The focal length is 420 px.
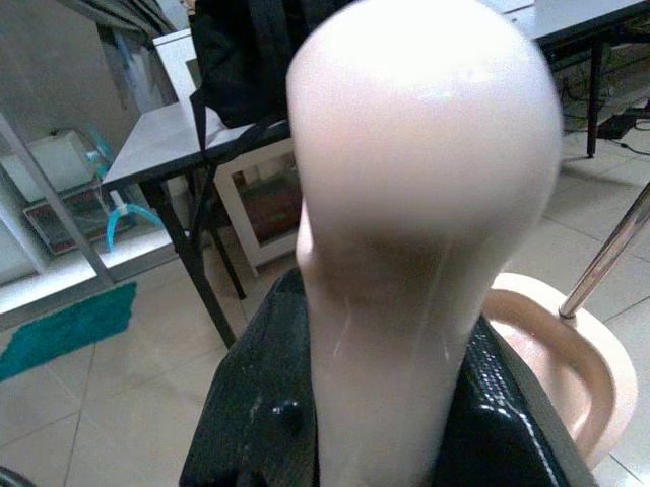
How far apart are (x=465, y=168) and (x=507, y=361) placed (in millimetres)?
31

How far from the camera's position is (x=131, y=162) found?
70.2cm

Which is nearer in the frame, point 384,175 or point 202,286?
point 384,175

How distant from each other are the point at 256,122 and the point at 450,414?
0.66 metres

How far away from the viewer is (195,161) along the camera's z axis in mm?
643

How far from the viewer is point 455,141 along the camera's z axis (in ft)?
0.17

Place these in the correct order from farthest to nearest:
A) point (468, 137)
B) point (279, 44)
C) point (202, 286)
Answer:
point (202, 286), point (279, 44), point (468, 137)

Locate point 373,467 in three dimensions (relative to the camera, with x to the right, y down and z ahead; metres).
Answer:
(0.007, 0.032, 0.060)

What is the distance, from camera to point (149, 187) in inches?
26.51

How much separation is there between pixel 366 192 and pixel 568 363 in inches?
20.72

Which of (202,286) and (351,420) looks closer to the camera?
(351,420)

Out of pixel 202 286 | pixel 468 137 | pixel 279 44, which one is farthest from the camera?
pixel 202 286

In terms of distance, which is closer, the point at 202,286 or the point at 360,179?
the point at 360,179

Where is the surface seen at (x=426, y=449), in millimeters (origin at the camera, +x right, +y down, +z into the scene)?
(14, 30, 60)

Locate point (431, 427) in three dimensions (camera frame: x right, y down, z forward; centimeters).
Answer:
(1.5, 2.6, 5.9)

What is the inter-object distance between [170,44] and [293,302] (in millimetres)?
1315

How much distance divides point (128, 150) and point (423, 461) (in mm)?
859

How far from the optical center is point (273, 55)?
1.841 ft

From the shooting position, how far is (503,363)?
0.203 ft

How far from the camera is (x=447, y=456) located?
0.06 metres

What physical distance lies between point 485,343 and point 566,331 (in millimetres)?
488

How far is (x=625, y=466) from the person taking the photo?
27.33 inches

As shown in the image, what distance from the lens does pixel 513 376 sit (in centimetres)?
6.0
